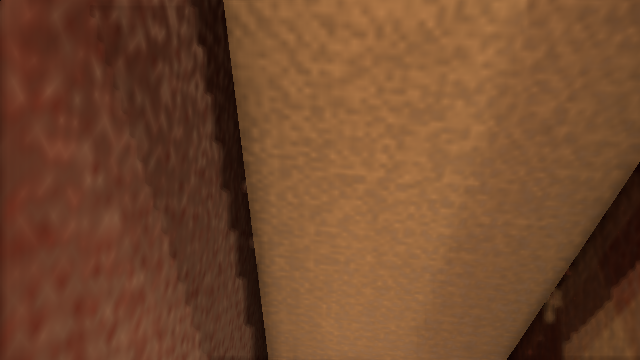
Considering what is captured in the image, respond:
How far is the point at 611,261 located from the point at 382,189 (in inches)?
3.22

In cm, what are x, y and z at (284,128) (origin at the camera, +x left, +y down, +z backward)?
(1.2, -1.7, -16.1)

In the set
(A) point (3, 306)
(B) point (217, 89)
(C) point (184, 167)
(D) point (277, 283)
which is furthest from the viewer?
(D) point (277, 283)

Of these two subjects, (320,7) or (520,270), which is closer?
(320,7)

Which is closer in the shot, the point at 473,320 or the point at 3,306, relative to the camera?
the point at 3,306

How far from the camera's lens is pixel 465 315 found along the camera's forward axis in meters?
0.231

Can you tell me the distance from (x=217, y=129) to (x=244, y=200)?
1.93 inches

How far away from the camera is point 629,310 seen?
0.503ft

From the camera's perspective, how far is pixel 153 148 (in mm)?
93

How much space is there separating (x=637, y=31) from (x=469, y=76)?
4.3 cm

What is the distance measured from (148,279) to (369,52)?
8.5 centimetres

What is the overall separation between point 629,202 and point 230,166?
0.131 metres

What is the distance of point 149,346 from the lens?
0.328 ft

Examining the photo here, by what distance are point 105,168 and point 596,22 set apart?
0.122 meters

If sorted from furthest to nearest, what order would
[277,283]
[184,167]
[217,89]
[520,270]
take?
[277,283] → [520,270] → [217,89] → [184,167]

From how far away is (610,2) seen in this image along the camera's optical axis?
0.396 ft

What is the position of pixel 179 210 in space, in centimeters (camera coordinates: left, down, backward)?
(3.2, 0.7, -11.0)

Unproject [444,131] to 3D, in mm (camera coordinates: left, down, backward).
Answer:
(-40, -16, -155)

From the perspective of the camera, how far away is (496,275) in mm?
206

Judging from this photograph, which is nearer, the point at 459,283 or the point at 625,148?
the point at 625,148

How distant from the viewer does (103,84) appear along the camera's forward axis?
0.072 meters

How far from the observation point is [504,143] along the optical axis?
0.156 m

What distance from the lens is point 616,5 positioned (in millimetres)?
121
